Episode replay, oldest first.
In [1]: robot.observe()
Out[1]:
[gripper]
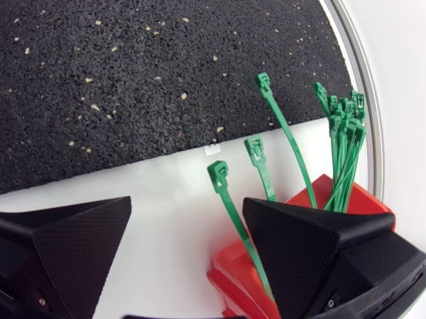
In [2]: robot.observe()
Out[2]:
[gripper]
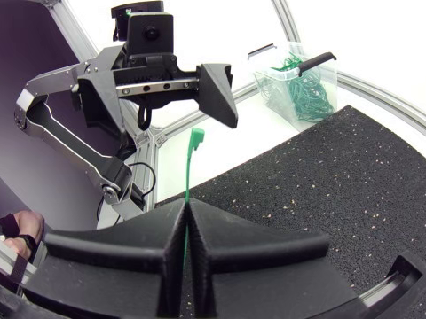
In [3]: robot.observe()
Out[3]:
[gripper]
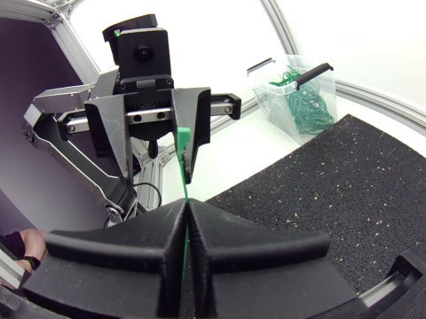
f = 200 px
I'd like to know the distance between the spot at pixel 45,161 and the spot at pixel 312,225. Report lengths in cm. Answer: 176.1
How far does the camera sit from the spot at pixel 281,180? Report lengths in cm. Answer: 42.2
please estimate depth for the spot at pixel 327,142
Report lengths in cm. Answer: 43.2
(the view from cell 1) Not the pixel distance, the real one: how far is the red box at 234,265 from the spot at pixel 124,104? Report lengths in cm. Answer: 12.8
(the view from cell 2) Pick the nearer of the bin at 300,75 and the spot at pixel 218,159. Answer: bin at 300,75
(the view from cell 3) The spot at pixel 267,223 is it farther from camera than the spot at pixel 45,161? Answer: No
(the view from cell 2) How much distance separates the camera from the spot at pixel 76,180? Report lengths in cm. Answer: 147.1
